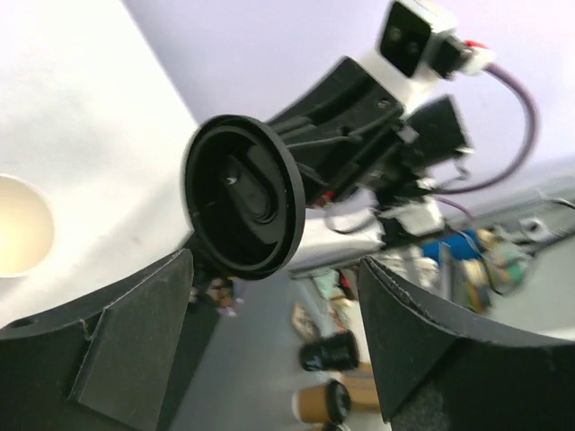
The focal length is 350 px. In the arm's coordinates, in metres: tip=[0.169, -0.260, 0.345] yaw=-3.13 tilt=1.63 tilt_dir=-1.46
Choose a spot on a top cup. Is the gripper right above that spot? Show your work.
Top cup: pixel (27, 220)
Where the gripper would land: left of the picture
Offset right in the picture ~ -0.008 m (as if seen from straight overhead; perspective puts the point's pixel right of the landing spot)
Offset up in the picture ~ 0.175 m
Picture right, in the arm's axes = (cos(yaw), sin(yaw)) = (cos(-3.13), sin(-3.13)) = (-1.000, -0.012)
Picture up, in the arm's axes = (-sin(yaw), cos(yaw)) = (0.012, -1.000)
Move = offset right * picture right + offset up * picture up = -0.008 * (-1.000, -0.012) + 0.175 * (0.012, -1.000) = (0.010, -0.175) m
New position = tip + move = (0.169, -0.260) + (0.010, -0.175) = (0.179, -0.435) m
Distance to move = sqrt(0.010**2 + (-0.175)**2) = 0.175 m
Lined up (within 0.02 m)? 0.175 >= 0.02, so no
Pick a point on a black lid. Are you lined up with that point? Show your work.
Black lid: pixel (243, 180)
Where the gripper would land: left of the picture
Offset right in the picture ~ -0.003 m
Offset up in the picture ~ 0.064 m
Picture right, in the arm's axes = (cos(yaw), sin(yaw)) = (cos(-3.13), sin(-3.13)) = (-1.000, -0.012)
Picture up, in the arm's axes = (-sin(yaw), cos(yaw)) = (0.012, -1.000)
Move = offset right * picture right + offset up * picture up = -0.003 * (-1.000, -0.012) + 0.064 * (0.012, -1.000) = (0.004, -0.064) m
New position = tip + move = (0.169, -0.260) + (0.004, -0.064) = (0.173, -0.324) m
Distance to move = sqrt(0.004**2 + (-0.064)**2) = 0.064 m
Lined up (within 0.02 m)? 0.064 >= 0.02, so no
